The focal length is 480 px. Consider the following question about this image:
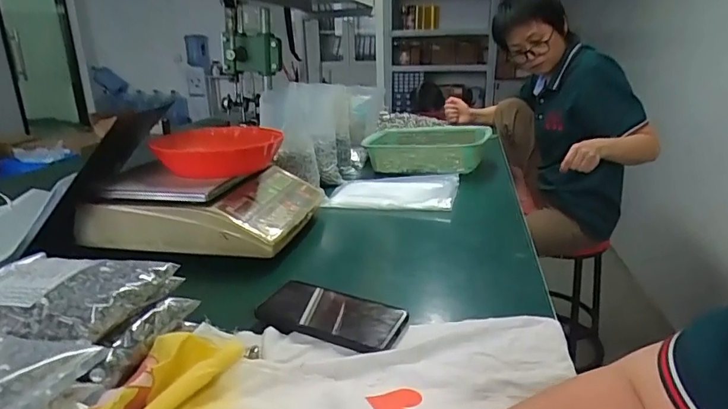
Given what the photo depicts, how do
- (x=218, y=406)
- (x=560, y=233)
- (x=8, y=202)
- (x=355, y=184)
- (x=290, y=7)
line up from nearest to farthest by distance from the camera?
(x=218, y=406)
(x=8, y=202)
(x=355, y=184)
(x=560, y=233)
(x=290, y=7)

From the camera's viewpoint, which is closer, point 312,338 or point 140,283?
point 140,283

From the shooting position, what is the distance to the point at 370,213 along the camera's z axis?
892 mm

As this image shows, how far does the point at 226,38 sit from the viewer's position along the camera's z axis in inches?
57.23

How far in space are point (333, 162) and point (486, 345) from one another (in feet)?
2.206

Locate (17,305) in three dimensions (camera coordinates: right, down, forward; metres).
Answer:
(-0.286, 0.083, 0.392)

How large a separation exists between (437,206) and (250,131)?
1.185 feet

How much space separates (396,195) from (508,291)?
1.226ft

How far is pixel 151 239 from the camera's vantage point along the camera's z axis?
0.677 metres

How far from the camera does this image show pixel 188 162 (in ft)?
2.401

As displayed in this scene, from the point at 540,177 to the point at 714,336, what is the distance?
128.3 centimetres

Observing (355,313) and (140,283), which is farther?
(355,313)

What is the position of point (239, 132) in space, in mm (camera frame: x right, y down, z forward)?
(-218, -126, 830)

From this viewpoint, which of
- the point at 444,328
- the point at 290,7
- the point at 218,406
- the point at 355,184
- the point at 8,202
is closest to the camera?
the point at 218,406

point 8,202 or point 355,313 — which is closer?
point 355,313

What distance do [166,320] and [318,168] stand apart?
0.580 m

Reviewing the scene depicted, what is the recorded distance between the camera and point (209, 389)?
0.422m

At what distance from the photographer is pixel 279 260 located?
703 millimetres

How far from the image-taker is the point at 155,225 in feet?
2.212

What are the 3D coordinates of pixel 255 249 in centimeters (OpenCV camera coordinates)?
(-15.3, 6.3, 67.1)

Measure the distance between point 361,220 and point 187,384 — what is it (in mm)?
529

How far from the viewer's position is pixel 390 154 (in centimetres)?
112.7

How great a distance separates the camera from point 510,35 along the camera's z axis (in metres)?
1.445
